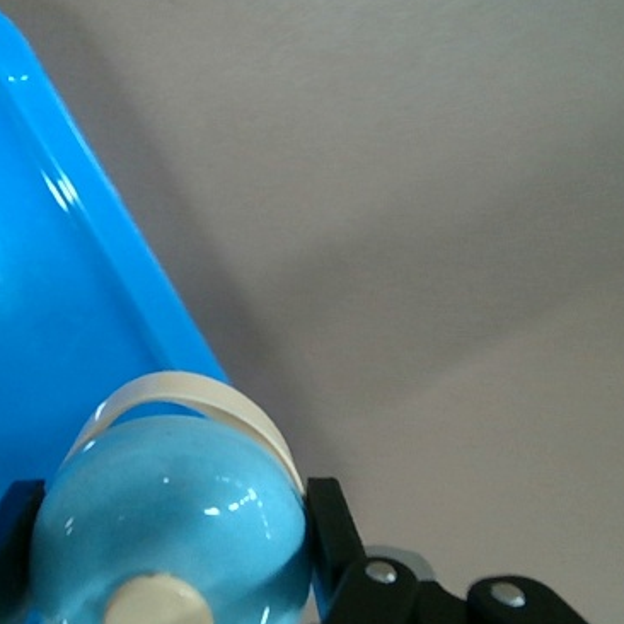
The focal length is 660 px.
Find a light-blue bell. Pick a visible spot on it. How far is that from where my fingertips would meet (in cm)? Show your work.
Where the fingertips would meet: pixel (173, 507), depth ~ 16.4 cm
Light-blue bell: pixel (178, 529), depth ~ 11.7 cm
Forward = object depth - fingertip depth = 11.7 - 16.4 = -4.7 cm
Right of the fingertips ~ 0.4 cm
Down from the fingertips ~ -1.3 cm
Distance = sqrt(forward**2 + right**2 + down**2) = sqrt((-4.7)**2 + 0.4**2 + (-1.3)**2) = 4.9 cm
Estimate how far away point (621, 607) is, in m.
0.28
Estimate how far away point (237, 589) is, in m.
0.12
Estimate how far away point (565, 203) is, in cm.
25.2
